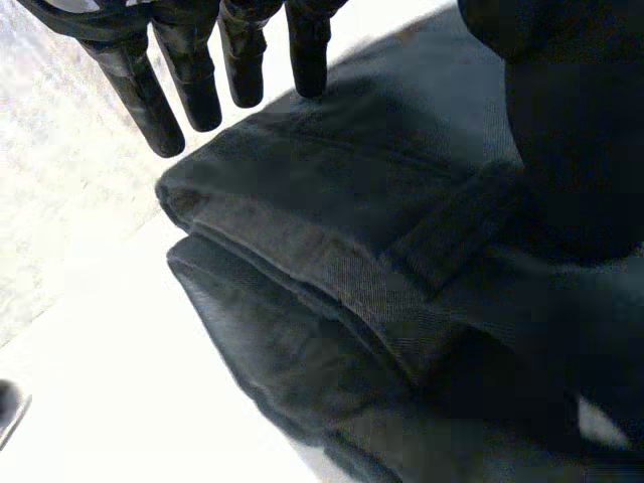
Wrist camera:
1. What's the distance to the point at 381,26 from the camera position? A rough figure will do.
721 mm.
2. For this image, determine the depth of the point at 73,85. A rough figure will do.
477 mm.
3. From where this photo was taken, how far away is the point at 46,181? A rough figure will do.
479 mm.
4. Estimate the distance that separates the point at 73,85 and the point at 49,204. A rough figure will do.
150 mm.
